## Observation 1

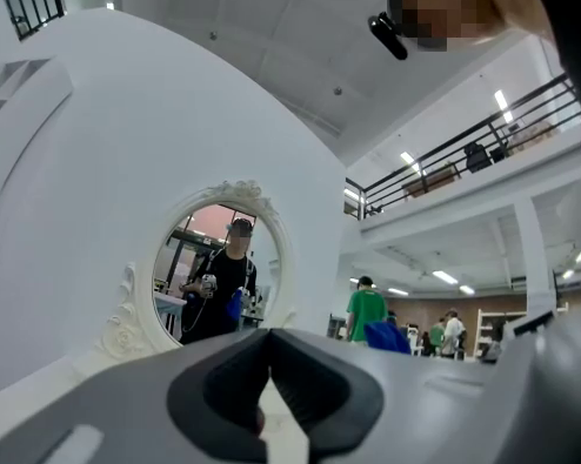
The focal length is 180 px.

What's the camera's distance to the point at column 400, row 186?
Approximately 294.9 cm

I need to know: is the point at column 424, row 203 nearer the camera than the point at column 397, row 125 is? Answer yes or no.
Yes

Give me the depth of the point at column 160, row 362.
Approximately 5.1 cm

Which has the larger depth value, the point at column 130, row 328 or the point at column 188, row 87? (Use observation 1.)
The point at column 188, row 87

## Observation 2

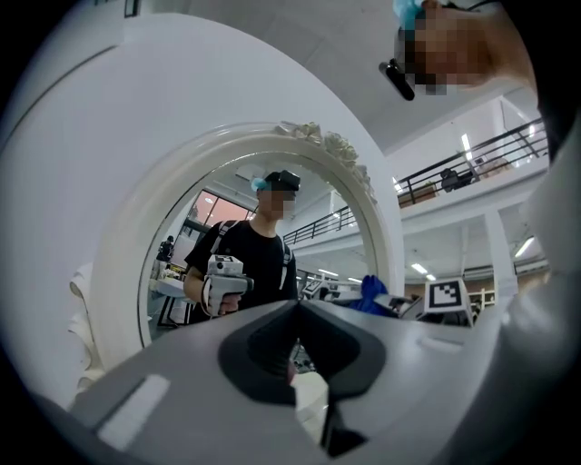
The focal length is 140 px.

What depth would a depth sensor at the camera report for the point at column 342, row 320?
Approximately 7.0 cm

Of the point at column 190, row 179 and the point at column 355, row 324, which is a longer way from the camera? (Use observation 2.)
The point at column 190, row 179

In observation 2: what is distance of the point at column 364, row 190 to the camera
Approximately 31.4 cm

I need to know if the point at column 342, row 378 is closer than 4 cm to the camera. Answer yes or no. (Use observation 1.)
No

